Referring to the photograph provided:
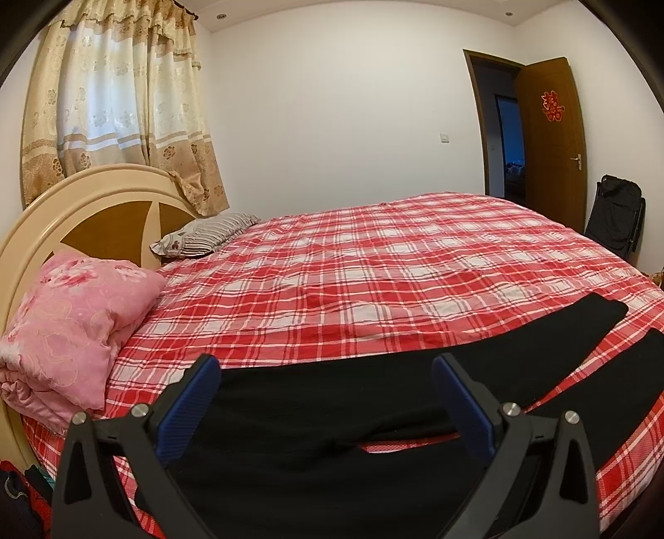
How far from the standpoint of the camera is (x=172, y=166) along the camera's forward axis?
4.029 ft

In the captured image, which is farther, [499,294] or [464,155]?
[464,155]

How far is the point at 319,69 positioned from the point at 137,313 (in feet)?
7.713

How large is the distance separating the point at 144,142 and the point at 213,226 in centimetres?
66.8

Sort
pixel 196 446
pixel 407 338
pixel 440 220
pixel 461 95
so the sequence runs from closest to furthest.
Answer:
pixel 196 446 < pixel 407 338 < pixel 440 220 < pixel 461 95

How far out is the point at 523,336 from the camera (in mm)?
321

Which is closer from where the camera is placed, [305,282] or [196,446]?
[196,446]

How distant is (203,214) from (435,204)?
139.5 cm

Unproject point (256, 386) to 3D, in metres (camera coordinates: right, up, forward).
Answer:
(-0.100, -0.154, 0.344)

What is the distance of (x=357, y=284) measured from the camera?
0.584 metres

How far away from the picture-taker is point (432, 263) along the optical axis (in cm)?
63.4

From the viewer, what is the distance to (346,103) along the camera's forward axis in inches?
72.17

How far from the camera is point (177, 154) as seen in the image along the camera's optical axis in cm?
123.3

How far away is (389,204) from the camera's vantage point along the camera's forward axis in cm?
138.3

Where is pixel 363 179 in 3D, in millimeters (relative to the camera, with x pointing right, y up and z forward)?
(349, 921, 2126)

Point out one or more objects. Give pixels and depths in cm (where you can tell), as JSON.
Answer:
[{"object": "striped pillow", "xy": [203, 234], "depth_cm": 109.8}, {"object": "headboard", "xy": [96, 216]}, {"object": "pink folded quilt", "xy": [70, 327]}]

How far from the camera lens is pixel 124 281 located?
0.501 meters

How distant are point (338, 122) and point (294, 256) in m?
1.728
